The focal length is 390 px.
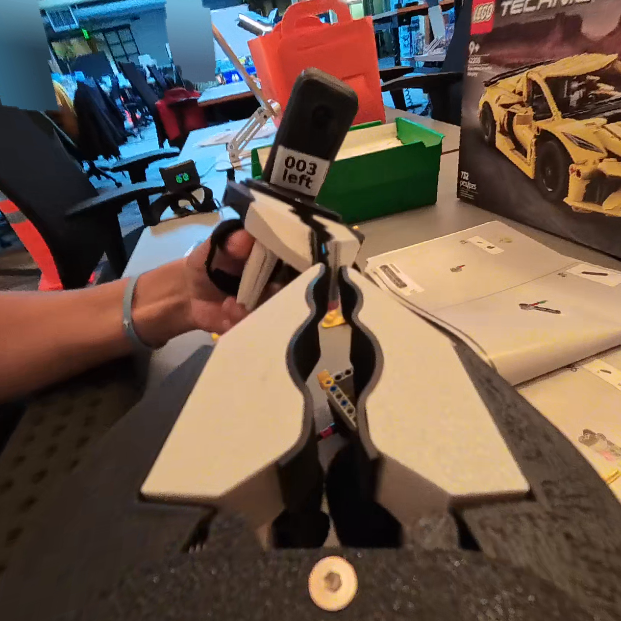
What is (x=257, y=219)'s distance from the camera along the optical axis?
197 millimetres

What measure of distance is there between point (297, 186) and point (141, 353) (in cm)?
23.6

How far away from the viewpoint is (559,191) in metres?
0.433

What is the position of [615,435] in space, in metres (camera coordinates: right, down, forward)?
(0.196, 0.079, 0.237)

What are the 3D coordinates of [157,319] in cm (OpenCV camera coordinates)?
(-12.4, 0.7, 33.6)

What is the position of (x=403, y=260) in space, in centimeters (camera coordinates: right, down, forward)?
(11.7, -6.3, 48.2)

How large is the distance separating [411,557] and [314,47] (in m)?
1.152

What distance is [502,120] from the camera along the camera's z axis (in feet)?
1.568

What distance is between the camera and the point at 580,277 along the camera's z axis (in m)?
0.363

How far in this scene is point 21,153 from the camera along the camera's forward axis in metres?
1.127

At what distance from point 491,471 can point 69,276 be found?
1.263 meters

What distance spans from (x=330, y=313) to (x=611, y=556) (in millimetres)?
361

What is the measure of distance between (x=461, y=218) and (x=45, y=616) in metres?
0.588

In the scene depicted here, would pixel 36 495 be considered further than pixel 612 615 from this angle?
Yes

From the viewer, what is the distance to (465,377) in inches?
3.30

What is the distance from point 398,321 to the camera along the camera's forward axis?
0.103 meters

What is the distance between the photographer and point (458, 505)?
0.061 m

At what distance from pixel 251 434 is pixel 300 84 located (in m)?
0.250

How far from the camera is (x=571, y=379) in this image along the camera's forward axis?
27.9 centimetres
